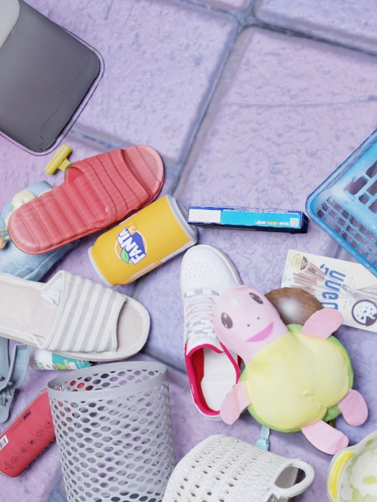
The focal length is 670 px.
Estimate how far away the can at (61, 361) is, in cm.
97.9
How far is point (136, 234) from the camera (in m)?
0.90
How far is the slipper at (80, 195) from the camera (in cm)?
93.4
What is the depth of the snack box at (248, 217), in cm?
89.9
